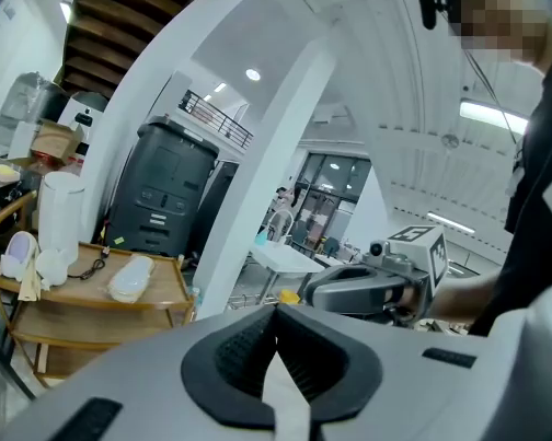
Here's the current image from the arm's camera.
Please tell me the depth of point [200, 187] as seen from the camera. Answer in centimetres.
112.8
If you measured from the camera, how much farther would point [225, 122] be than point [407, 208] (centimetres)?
99.1
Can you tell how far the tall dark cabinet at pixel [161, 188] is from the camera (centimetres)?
91.8
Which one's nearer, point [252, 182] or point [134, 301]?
point [134, 301]
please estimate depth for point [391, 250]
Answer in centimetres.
19.0
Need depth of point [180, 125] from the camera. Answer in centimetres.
83.5
